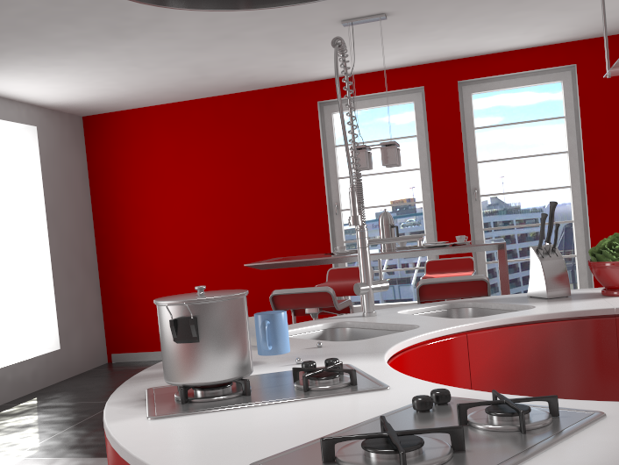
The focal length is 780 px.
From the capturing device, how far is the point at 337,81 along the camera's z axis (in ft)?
8.03

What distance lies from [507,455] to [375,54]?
19.5 feet

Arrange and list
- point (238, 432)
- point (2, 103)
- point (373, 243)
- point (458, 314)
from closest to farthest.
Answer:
1. point (238, 432)
2. point (373, 243)
3. point (458, 314)
4. point (2, 103)

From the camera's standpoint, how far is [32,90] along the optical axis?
6.54 m

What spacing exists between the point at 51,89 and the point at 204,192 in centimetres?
186

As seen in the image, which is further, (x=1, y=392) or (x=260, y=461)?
(x=1, y=392)

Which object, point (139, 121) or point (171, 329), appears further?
point (139, 121)

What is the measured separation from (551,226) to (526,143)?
4721mm

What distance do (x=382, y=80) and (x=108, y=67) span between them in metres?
2.61

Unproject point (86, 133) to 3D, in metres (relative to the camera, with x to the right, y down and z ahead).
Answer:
(-2.33, -1.03, 8.04)

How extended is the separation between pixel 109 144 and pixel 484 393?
7.14m

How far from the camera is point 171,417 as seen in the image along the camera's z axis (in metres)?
1.36

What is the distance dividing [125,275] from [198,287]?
6686 mm

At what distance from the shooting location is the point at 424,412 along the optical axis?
1.24 m

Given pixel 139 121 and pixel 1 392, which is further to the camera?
pixel 139 121

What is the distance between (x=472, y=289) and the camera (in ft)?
14.4

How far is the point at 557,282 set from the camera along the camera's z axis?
270cm

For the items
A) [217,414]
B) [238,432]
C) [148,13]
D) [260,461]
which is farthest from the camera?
[148,13]

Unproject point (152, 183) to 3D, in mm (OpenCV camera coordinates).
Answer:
(-1611, -498, 7892)

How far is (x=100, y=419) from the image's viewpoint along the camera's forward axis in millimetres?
5353

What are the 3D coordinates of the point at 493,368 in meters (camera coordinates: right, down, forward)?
(0.53, 0.40, 2.29)

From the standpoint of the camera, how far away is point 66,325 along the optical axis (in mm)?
7316

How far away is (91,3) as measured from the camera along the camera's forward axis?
14.5ft
